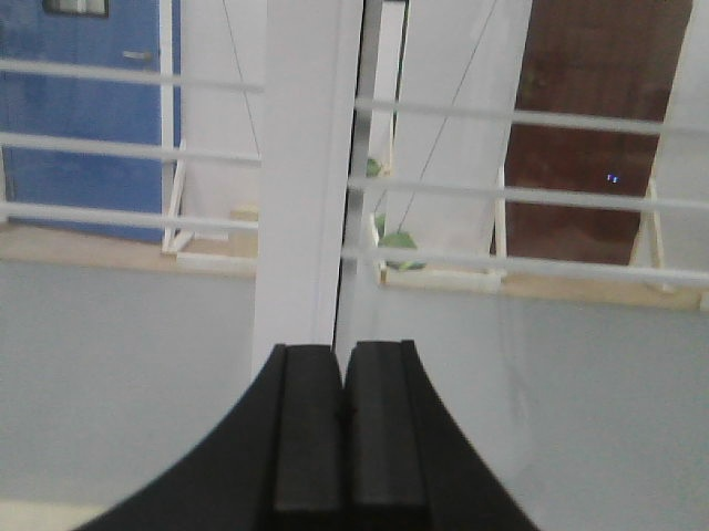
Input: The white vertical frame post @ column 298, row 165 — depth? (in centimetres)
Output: 48.6 cm
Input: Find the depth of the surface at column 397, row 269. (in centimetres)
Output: 52.5 cm
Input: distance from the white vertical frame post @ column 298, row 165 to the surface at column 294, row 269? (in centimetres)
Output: 9.7 cm
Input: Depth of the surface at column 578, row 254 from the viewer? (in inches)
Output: 20.2 in
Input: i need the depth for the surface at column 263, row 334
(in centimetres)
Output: 53.3 cm
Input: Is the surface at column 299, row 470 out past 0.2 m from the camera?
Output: No
